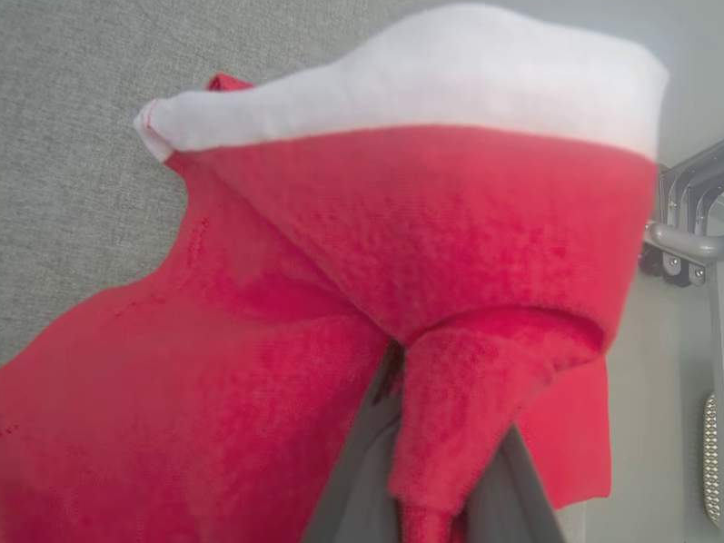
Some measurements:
The spot at pixel (x=185, y=34) lies at roughly 20.8 cm from the camera.
Of the spot at pixel (x=183, y=43) and the spot at pixel (x=0, y=353), the more remote from the camera is the spot at pixel (x=183, y=43).
The distance from the camera to the spot at pixel (x=257, y=25) is 22.1 cm.
